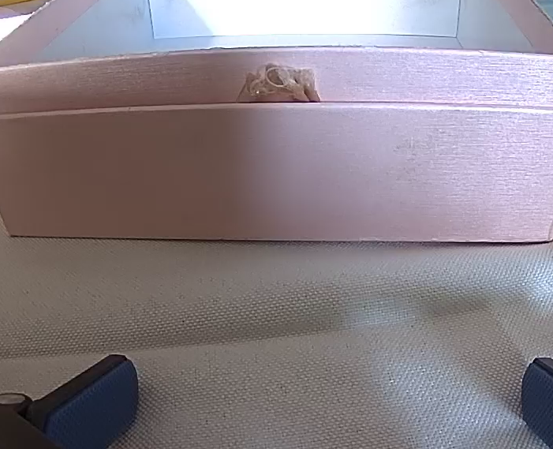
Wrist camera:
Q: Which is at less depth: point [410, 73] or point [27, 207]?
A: Point [410, 73]
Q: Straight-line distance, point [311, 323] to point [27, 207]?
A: Around 109 mm
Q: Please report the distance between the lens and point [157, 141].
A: Around 176 mm
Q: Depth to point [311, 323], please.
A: Around 169 mm
